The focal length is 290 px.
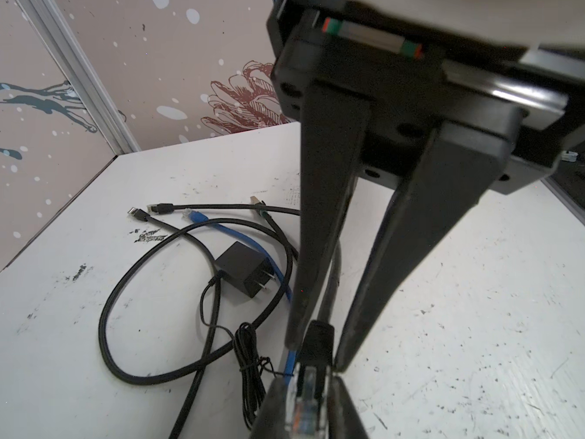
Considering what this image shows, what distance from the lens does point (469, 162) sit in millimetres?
76

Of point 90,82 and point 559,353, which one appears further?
point 90,82

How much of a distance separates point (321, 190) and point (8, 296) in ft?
1.600

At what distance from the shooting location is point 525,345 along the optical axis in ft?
0.666

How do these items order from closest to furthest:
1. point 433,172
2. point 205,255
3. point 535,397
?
1. point 433,172
2. point 535,397
3. point 205,255

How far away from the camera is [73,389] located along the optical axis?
10.53 inches

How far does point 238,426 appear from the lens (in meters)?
0.212

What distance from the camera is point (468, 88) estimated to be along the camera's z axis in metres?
0.079

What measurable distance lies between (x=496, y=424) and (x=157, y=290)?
0.321 metres

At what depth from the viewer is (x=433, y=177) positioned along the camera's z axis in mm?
79

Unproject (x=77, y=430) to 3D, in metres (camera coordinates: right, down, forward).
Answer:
(-0.169, 0.155, 0.239)

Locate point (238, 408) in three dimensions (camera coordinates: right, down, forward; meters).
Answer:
(-0.039, 0.131, 0.220)

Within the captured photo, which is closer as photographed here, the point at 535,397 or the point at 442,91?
the point at 442,91

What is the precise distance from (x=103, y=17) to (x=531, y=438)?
2.634 ft

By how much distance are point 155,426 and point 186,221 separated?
25.0 cm

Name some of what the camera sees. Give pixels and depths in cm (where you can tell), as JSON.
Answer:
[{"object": "black power adapter", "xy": [244, 272], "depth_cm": 28.9}, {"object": "clear plug", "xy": [307, 412]}]

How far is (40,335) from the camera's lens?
32.6 cm

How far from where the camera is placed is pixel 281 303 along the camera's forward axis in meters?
0.281
